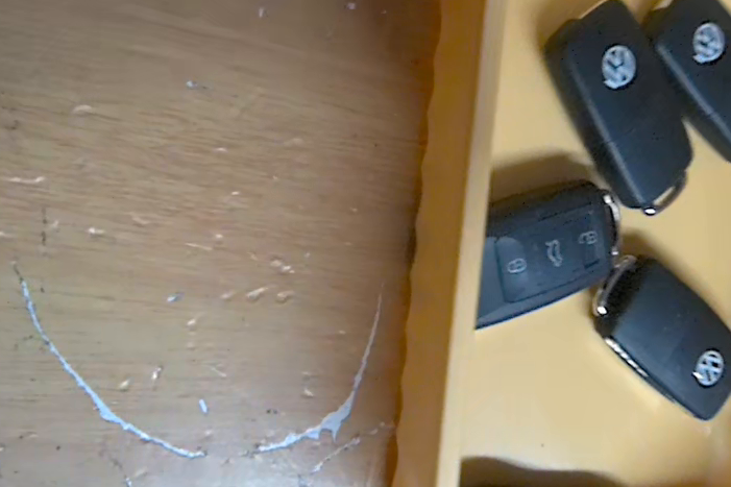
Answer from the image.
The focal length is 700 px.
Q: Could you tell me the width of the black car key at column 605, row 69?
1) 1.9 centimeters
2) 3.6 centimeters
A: 2
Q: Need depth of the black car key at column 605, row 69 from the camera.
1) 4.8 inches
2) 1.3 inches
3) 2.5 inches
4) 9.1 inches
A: 4
